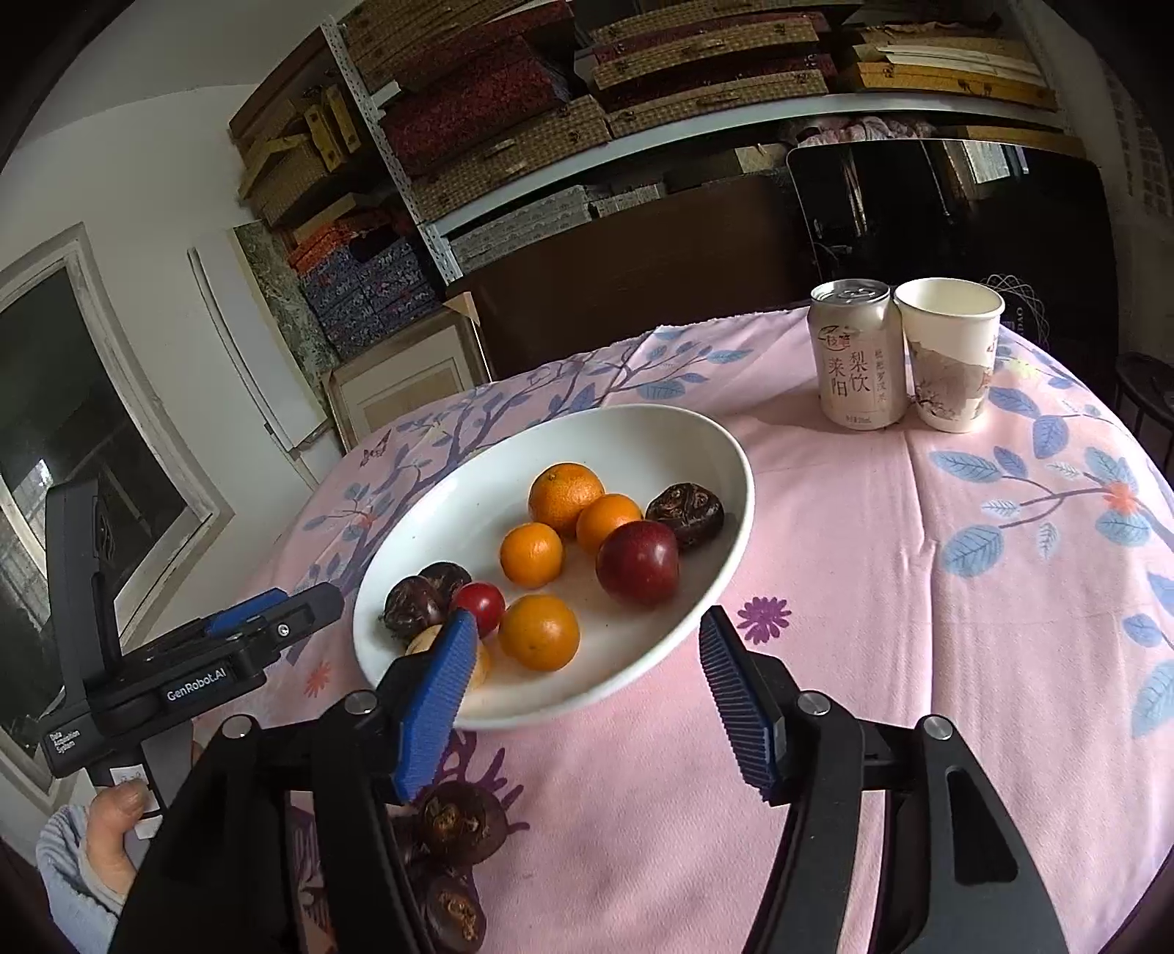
Which has less clearance from the photo's bottom edge, the paper cup or the red fruit at (637, 568)?
the red fruit
If the image is given a quarter turn clockwise, would the red fruit at (637, 568) end up above or below the paper cup?
above
If the box drawn around the red fruit at (637, 568) is expanded until it covers the paper cup too, which vertical edge of the box stays where it was, the right or left one?
left
